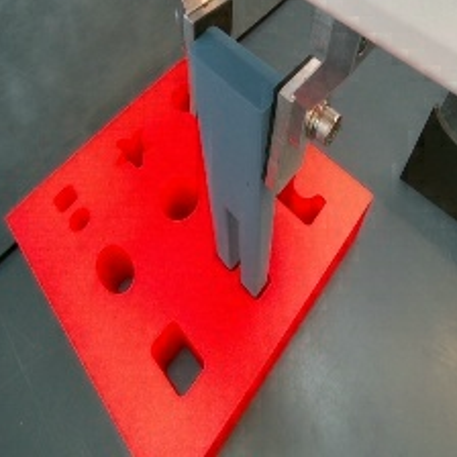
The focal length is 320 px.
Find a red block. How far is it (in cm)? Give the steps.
Pixel: (131, 205)
Edge pixels: (44, 183), (284, 341)
Span in the image = √((284 - 44)² + (341 - 183)²) = 287 px
Physical span ≈ 23.4 cm
Distance from the camera = focal length × physical span / span in the image = 320 × 23.4 / 287 = 26.1 cm
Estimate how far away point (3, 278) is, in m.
0.31
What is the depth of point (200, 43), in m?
0.13
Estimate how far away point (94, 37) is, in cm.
34.6
